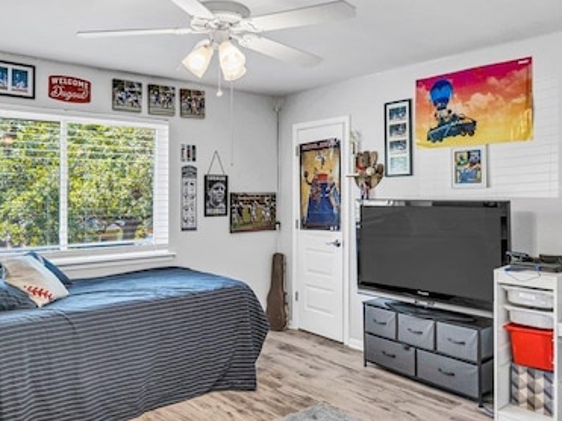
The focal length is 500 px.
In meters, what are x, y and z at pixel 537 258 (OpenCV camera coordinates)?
(1.58, 0.29, 3.27)

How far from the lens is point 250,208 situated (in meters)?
5.07

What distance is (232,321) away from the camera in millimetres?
3552

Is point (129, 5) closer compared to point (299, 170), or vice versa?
point (129, 5)

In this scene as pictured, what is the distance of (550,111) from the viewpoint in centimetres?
341

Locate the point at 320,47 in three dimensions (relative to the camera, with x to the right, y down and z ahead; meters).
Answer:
(0.27, -1.15, 3.53)

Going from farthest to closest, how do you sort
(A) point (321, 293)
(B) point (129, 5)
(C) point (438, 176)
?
1. (A) point (321, 293)
2. (C) point (438, 176)
3. (B) point (129, 5)

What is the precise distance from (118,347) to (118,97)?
2121mm

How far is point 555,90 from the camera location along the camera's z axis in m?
3.39

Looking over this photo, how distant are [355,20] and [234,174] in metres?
2.28

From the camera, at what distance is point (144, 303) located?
3142 mm

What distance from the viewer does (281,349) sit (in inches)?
179

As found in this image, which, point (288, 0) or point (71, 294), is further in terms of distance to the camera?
point (71, 294)

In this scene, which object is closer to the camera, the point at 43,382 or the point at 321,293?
the point at 43,382

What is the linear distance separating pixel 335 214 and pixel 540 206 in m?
1.76

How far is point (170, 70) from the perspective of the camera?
407 centimetres

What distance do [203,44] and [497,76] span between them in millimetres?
2319

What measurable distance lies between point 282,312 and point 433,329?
1.85 metres

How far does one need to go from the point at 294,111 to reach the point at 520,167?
2.29m

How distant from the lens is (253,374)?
360cm

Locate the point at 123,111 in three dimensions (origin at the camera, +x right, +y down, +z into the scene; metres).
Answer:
(-1.34, -0.84, 4.12)

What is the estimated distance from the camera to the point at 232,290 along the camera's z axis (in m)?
3.60

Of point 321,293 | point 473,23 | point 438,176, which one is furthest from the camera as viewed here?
point 321,293
